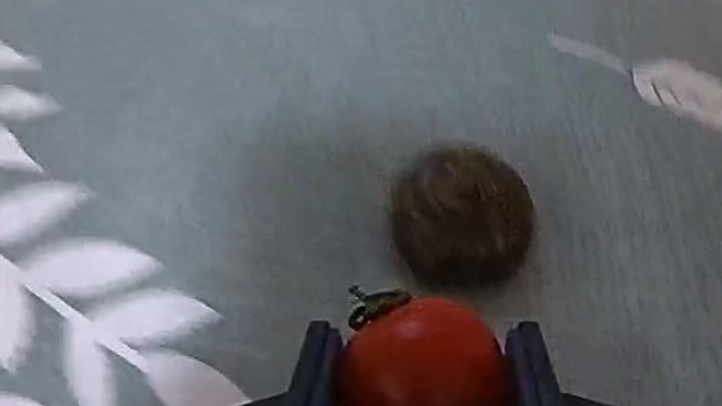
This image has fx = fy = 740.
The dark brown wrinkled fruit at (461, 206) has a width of 4.1 centimetres.
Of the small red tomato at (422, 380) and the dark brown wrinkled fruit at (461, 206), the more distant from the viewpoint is the dark brown wrinkled fruit.
